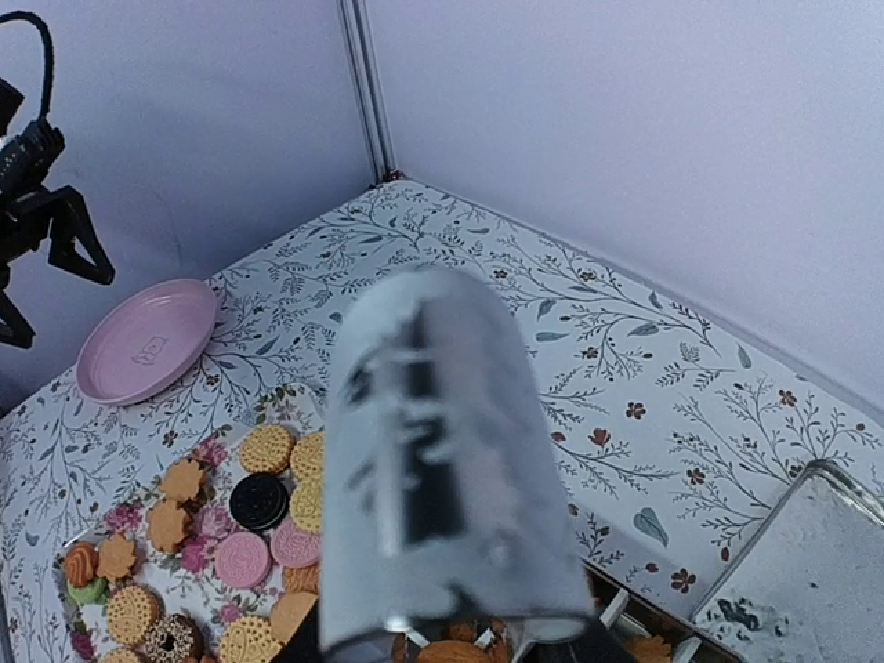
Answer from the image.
Q: would moving the brown cookie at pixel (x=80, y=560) left put more distance between it and the gripper?
A: yes
Q: Which way must the floral tray at pixel (x=183, y=576) move to be centred horizontally in the photo, right or left?
A: right
Q: Would a 0.2m advance along the gripper axis leave the fingertips short of the level of the floral tray at pixel (x=183, y=576)?
A: no
